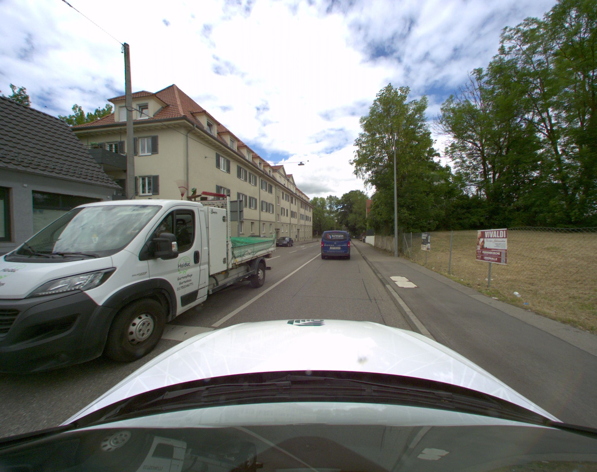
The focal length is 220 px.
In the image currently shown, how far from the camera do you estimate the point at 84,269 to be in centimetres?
243

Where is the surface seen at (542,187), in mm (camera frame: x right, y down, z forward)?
(17899, -3444, 16658)

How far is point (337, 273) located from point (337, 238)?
195 inches

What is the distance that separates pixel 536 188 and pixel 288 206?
34116 mm

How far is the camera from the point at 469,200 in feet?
69.9

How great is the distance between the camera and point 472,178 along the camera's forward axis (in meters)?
23.6

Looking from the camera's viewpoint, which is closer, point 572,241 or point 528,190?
point 572,241

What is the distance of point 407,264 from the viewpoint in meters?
10.5

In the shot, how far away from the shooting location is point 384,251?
20596mm

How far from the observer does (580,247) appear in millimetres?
8532

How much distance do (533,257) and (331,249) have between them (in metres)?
8.64

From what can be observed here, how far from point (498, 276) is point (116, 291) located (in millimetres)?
9243

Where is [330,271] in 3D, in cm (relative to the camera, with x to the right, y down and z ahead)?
(116, 153, 937)

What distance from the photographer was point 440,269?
8944mm

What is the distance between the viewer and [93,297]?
7.78 ft

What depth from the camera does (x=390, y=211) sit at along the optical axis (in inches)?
654

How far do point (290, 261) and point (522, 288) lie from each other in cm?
996

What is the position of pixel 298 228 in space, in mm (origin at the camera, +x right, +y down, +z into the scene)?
(-958, -1293, 52262)

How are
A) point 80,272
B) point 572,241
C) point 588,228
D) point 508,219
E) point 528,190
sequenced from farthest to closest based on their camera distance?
point 508,219, point 528,190, point 588,228, point 572,241, point 80,272

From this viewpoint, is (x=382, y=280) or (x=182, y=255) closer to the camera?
(x=182, y=255)

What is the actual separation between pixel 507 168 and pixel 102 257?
86.1 ft

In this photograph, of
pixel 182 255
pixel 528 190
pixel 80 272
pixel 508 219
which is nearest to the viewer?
pixel 80 272

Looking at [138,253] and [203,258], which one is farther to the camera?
[203,258]
